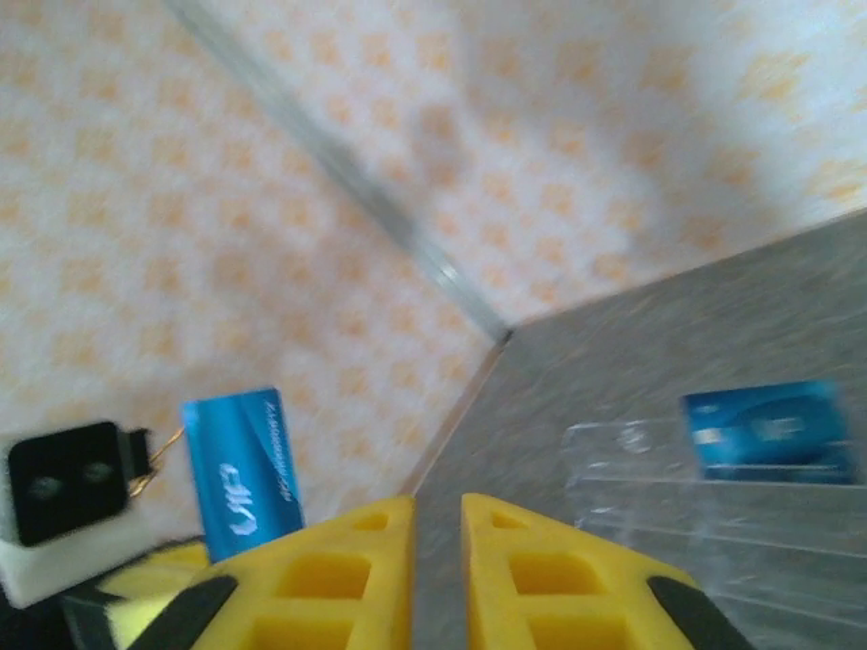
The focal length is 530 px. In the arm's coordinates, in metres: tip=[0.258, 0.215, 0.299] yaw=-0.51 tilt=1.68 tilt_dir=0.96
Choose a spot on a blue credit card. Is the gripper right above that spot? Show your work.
Blue credit card: pixel (236, 432)
Where the gripper would land: below the picture
Offset right in the picture ≈ -0.058 m
Offset up in the picture ≈ 0.065 m
Picture right, in the arm's axes = (cos(yaw), sin(yaw)) = (cos(-0.51), sin(-0.51)) = (0.873, -0.488)
Picture up, in the arm's axes = (-sin(yaw), cos(yaw)) = (0.488, 0.873)
Move = offset right × picture right + offset up × picture up = -0.058 × (0.873, -0.488) + 0.065 × (0.488, 0.873) = (-0.019, 0.085) m
New position = tip + move = (0.258, 0.215) + (-0.019, 0.085) = (0.239, 0.300) m
Distance to move = √((-0.019)² + 0.085²) = 0.087 m
Lined up (within 0.02 m)? 0.087 ≥ 0.02, so no
